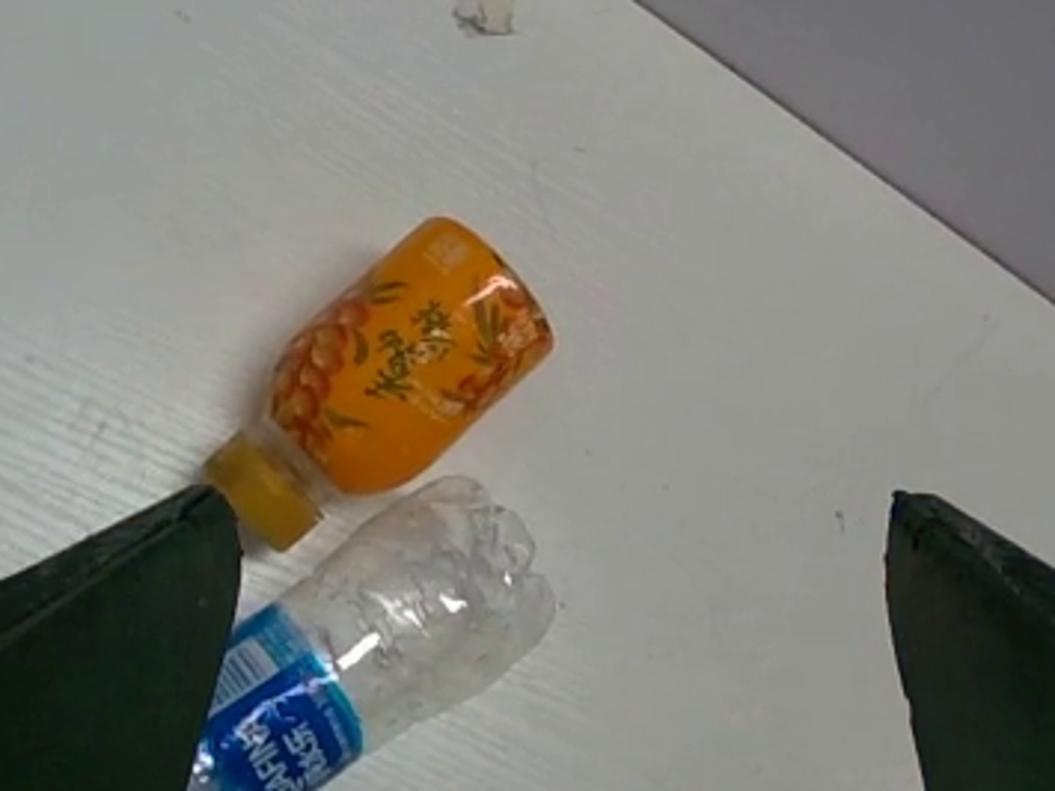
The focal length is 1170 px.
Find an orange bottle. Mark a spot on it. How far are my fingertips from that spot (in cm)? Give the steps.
Where the fingertips would meet: pixel (556, 517), depth ≈ 14.9 cm
Orange bottle: pixel (432, 337), depth ≈ 37.1 cm
Ahead = object depth - fingertip depth = 37.1 - 14.9 = 22.2 cm
Right of the fingertips ≈ -4.7 cm
Down from the fingertips ≈ -3.2 cm
Distance = √(ahead² + right² + down²) = √(22.2² + (-4.7)² + (-3.2)²) = 22.9 cm
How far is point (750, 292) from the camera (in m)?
0.519
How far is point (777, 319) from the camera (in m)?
0.522
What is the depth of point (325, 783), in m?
0.353
